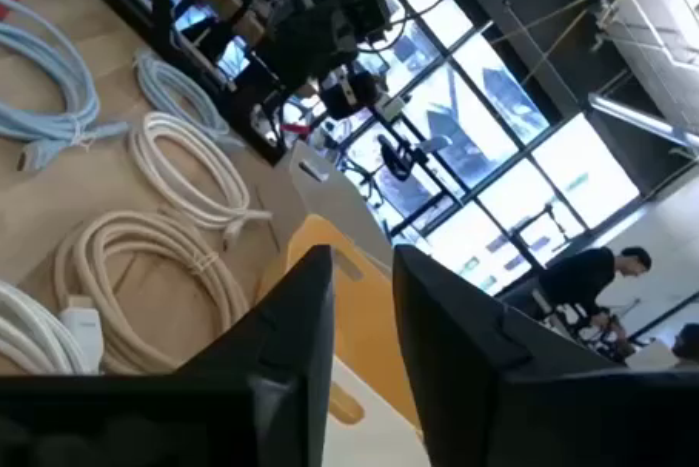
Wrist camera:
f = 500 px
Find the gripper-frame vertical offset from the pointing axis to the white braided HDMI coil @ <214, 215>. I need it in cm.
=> down 13.5 centimeters
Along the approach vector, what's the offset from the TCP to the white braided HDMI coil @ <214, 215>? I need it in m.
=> 0.336 meters
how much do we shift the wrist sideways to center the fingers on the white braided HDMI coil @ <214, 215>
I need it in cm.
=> left 11.8 centimeters
